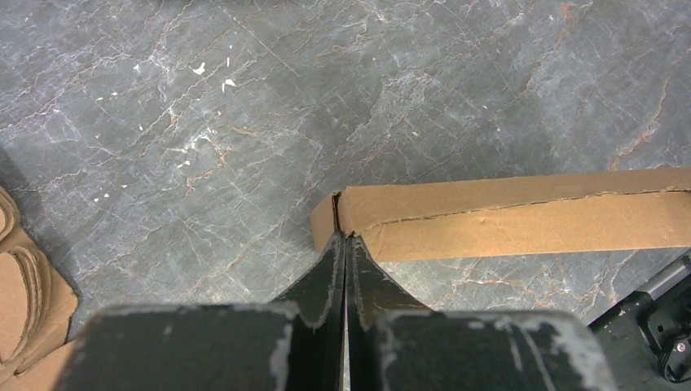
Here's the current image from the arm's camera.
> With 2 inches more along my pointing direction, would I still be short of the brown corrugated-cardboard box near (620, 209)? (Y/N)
N
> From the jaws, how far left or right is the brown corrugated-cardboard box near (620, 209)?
13.3 centimetres right
